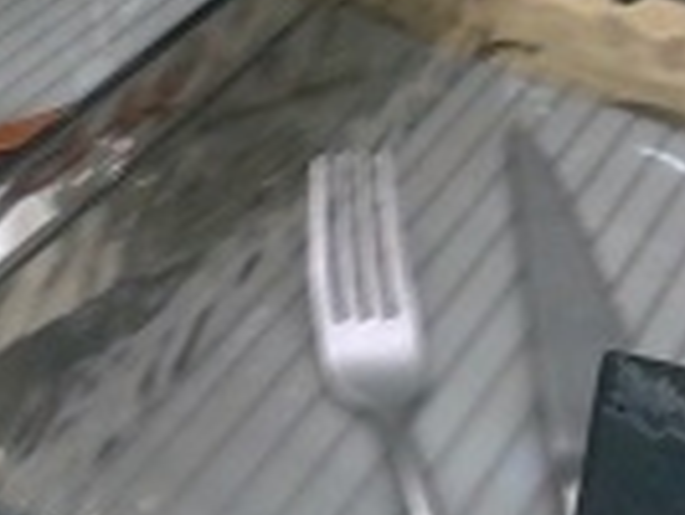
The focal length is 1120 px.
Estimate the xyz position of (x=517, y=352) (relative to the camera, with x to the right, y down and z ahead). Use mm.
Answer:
(39, 23, 279)

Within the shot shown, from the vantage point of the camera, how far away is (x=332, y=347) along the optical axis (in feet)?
0.89

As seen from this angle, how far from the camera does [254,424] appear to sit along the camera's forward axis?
0.25 metres

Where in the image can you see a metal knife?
[569, 486]

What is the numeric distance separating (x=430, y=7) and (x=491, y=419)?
123 millimetres

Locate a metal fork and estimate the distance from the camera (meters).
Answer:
(409, 460), 0.251 meters

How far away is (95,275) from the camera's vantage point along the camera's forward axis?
22.6cm

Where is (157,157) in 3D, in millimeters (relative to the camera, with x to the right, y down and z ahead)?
(-39, -21, 233)

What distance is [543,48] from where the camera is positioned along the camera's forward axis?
359 millimetres

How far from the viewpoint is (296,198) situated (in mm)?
293

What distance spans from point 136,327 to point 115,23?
0.488 feet

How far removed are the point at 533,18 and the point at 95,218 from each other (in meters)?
0.18

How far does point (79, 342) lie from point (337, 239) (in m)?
0.09

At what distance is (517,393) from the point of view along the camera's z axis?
10.61 inches

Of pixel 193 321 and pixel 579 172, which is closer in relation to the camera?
pixel 193 321

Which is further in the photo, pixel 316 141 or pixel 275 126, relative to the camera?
pixel 316 141

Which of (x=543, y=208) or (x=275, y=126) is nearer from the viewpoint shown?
(x=275, y=126)

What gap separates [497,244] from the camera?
304mm

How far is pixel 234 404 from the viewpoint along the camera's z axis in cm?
25.6
